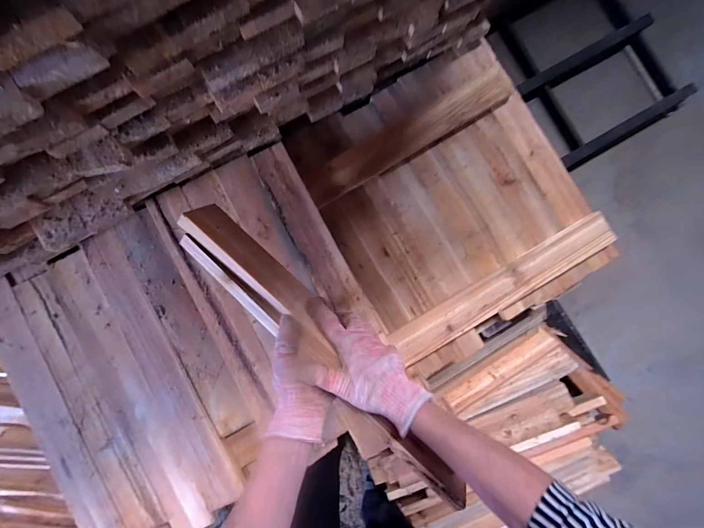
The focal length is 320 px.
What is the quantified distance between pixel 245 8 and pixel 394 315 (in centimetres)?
46.3

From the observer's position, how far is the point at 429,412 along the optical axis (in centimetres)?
36.9

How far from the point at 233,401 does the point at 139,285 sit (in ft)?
0.790

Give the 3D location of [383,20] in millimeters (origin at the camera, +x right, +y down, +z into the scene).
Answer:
(44, -337, 449)

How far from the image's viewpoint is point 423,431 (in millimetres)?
361

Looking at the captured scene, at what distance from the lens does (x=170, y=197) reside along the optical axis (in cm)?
53.1

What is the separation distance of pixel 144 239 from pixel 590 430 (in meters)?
1.050

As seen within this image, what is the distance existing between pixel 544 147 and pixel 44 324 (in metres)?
0.922

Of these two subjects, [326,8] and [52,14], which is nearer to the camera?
[52,14]

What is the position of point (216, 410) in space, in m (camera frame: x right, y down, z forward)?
(-0.218, 0.236, 0.520)

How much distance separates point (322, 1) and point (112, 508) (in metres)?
0.765

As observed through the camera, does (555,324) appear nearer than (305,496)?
No

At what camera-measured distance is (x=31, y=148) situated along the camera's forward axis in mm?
323

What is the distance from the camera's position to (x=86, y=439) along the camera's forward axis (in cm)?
50.9

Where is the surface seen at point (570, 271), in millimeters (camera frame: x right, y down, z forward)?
(406, 13, 603)

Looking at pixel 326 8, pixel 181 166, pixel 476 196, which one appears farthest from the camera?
pixel 476 196

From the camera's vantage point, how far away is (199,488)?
513mm

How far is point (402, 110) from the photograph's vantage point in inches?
23.38

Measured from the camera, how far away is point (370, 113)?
59.9 centimetres

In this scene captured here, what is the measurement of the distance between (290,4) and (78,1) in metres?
0.198

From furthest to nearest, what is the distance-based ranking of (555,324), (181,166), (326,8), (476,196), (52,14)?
(555,324) > (476,196) > (181,166) > (326,8) > (52,14)

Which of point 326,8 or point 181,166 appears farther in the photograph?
point 181,166

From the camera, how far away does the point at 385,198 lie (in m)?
0.588
